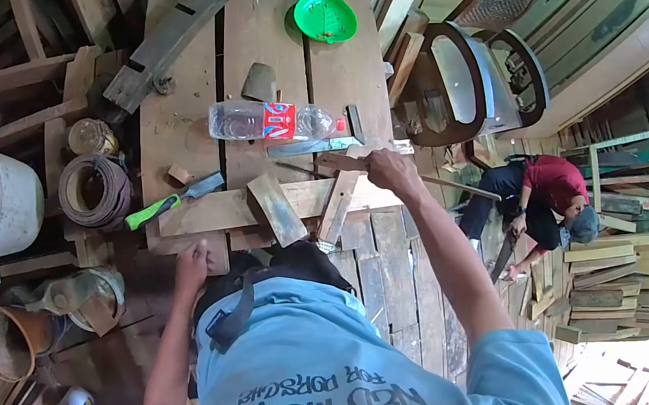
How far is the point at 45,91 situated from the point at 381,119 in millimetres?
1128

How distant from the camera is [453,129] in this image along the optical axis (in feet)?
4.29

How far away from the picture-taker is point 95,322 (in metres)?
0.87

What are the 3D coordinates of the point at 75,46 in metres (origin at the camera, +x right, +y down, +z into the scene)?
(-0.776, -0.526, 0.658)

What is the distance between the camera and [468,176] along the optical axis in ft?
5.68

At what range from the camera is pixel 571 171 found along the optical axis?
1261 millimetres

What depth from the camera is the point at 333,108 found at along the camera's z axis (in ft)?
2.57

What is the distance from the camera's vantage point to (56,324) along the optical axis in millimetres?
790

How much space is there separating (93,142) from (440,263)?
76.3 centimetres

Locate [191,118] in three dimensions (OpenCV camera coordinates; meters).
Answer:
(-0.316, -0.208, 0.680)

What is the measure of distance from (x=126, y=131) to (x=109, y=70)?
0.730ft

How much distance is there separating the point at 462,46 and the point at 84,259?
1.58 metres

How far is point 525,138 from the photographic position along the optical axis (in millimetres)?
1975

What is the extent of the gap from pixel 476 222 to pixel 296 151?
1240 millimetres

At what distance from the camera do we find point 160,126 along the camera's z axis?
2.127 ft

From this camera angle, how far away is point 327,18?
0.79m

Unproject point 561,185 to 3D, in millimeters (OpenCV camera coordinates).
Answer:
(1311, -105, 1325)
